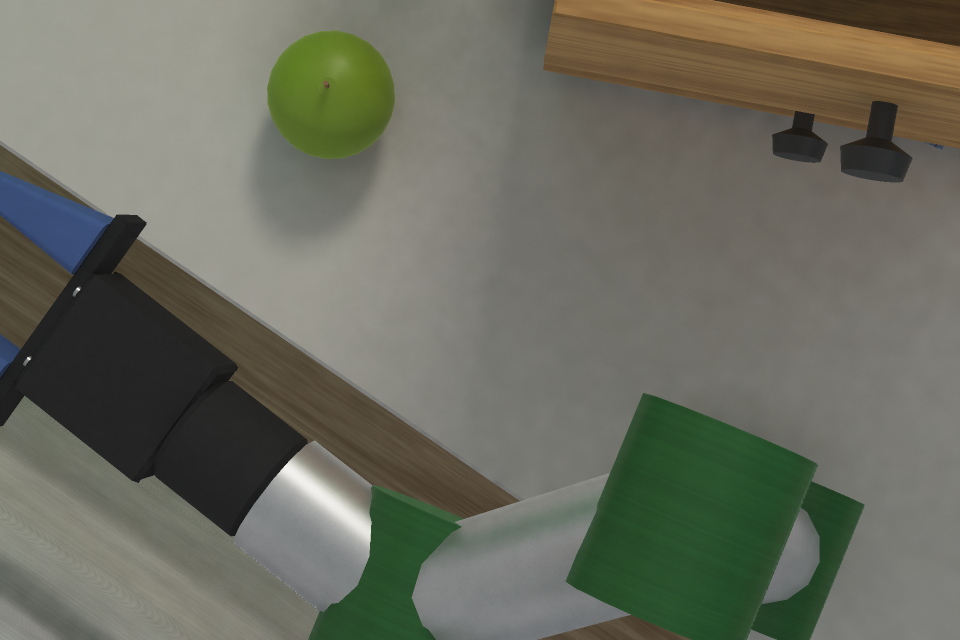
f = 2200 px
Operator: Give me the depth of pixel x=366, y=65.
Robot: Approx. 110.0 cm.
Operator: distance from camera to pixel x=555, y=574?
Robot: Approx. 77.5 cm.
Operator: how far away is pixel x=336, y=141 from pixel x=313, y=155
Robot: Approx. 2.4 cm.
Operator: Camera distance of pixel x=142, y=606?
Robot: Approx. 109.2 cm.
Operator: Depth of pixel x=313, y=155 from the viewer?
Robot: Approx. 112.2 cm.
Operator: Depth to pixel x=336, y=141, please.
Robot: Approx. 110.3 cm.
